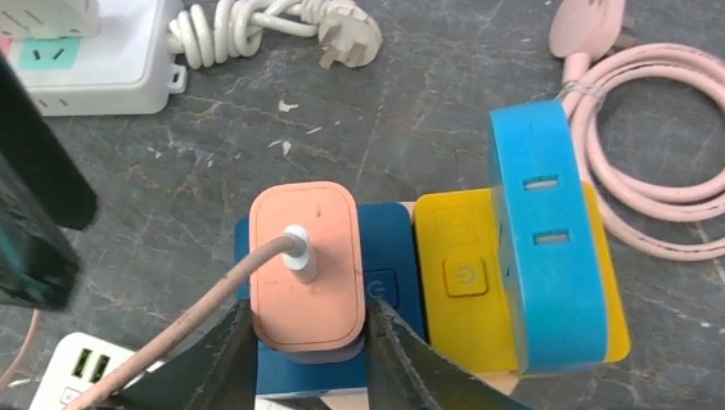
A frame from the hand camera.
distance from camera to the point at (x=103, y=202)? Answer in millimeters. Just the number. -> 294
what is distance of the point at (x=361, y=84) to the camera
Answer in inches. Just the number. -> 12.2
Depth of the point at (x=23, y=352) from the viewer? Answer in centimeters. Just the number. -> 26.4
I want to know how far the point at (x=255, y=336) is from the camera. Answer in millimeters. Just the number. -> 130
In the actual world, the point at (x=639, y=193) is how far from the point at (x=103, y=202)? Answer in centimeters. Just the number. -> 27.0
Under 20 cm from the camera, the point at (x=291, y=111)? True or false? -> false
